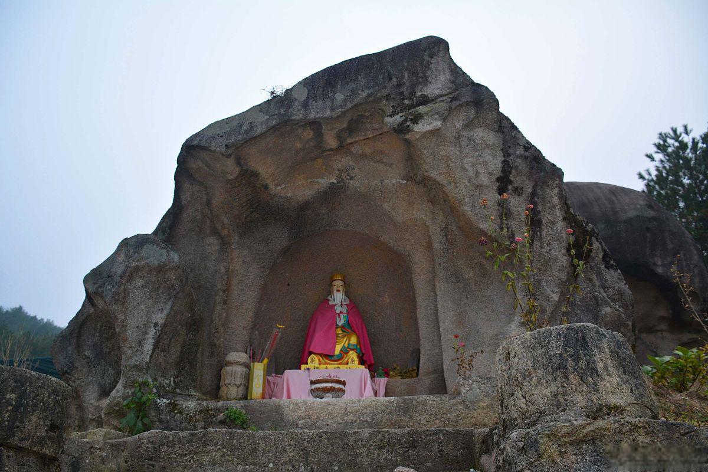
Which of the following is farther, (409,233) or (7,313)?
(7,313)

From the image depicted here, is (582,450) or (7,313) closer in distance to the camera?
(582,450)

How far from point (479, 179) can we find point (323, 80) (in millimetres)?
2132

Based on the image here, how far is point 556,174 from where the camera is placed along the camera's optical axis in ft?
23.0

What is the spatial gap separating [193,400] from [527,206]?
12.9 feet

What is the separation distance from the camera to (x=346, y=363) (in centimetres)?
786

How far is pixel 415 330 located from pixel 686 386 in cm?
332

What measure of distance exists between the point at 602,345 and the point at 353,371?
173 inches

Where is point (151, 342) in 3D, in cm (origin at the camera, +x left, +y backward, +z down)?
(198, -624, 104)

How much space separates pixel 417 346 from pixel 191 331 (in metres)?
2.91

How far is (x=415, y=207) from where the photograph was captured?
7.52m

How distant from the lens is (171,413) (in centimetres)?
604

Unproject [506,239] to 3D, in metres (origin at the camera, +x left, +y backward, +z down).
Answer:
(-1.61, -6.72, 0.03)

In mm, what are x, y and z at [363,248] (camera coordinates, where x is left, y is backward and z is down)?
(-120, -8406, 167)

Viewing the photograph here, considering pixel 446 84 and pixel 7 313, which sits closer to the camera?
pixel 446 84

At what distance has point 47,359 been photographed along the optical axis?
35.3 feet

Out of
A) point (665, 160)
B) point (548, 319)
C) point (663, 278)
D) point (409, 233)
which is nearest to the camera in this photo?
point (548, 319)

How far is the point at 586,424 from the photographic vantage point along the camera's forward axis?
284cm

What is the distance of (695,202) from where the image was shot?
36.6 ft

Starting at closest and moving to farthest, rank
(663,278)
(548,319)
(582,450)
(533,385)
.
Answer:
(582,450) → (533,385) → (548,319) → (663,278)

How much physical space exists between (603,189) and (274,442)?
796 cm

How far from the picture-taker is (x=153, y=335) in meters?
6.27

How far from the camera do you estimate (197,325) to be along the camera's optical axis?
684cm
